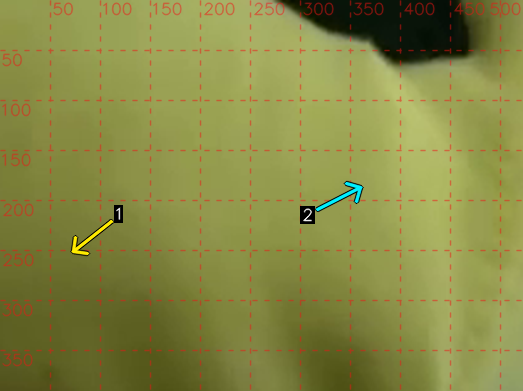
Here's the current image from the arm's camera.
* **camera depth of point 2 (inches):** 2.7
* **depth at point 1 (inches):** 2.4
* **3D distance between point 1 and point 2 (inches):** 0.9
